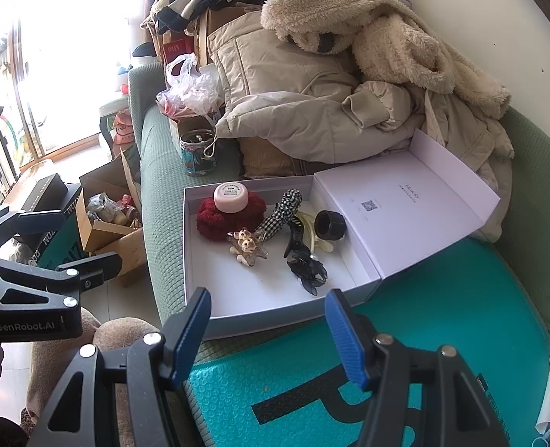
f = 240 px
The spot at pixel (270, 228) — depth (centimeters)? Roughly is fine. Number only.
34
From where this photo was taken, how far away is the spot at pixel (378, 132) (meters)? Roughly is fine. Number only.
0.38
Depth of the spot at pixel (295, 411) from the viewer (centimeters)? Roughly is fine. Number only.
19
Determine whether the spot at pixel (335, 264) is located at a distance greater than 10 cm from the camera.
Yep
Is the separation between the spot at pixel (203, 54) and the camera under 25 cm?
Nope
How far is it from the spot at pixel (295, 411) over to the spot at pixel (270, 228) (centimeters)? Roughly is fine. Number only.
25
